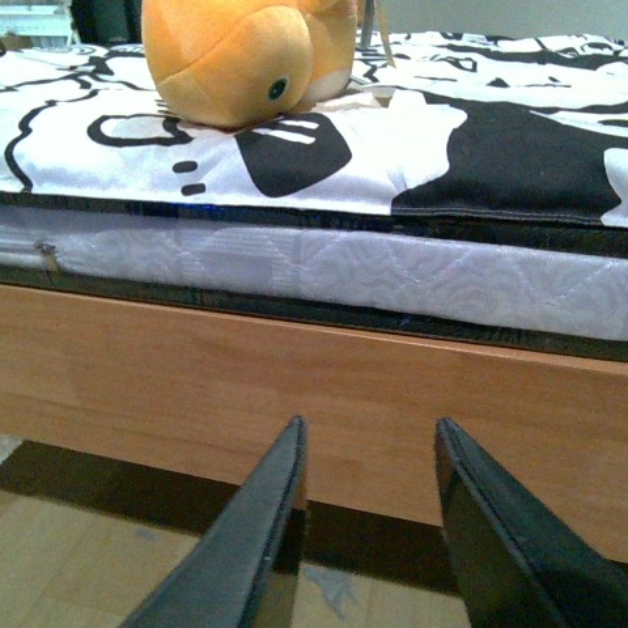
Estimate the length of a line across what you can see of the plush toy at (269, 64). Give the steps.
Real size ≈ 14.9 cm
Opposite edges: (148, 64), (351, 64)
Size in the image = 351 - 148 = 203 px
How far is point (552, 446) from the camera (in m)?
0.338
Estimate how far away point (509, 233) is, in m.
0.286
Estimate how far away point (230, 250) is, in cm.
33.1
